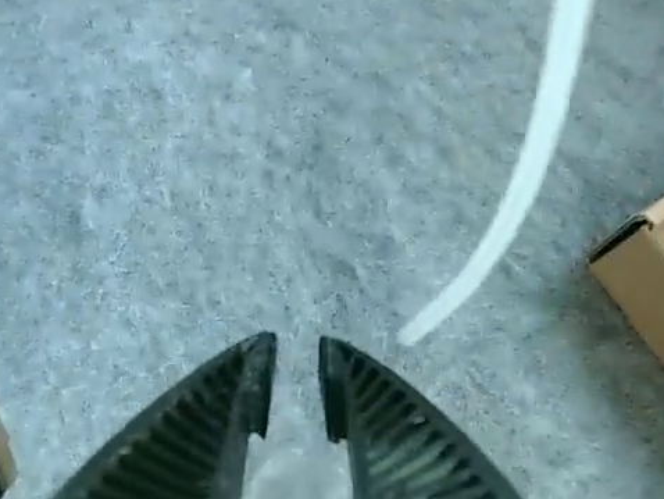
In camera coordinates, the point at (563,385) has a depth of 9 inches.
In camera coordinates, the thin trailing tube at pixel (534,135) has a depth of 10 inches.
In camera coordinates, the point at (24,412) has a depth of 8 inches.
